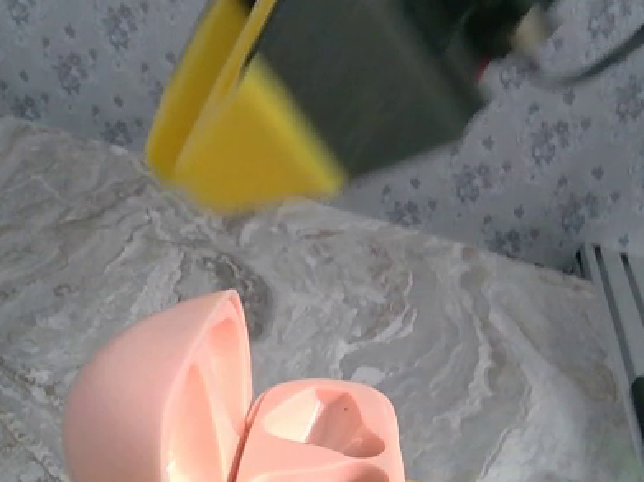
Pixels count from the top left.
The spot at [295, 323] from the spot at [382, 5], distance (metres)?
0.376 metres.
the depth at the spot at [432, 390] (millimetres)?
472 millimetres.
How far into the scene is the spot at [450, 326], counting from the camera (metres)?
0.540 metres.
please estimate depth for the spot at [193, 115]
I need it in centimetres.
20.9 centimetres.
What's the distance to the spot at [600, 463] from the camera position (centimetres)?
44.7 centimetres.
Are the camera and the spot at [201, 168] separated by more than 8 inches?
No.
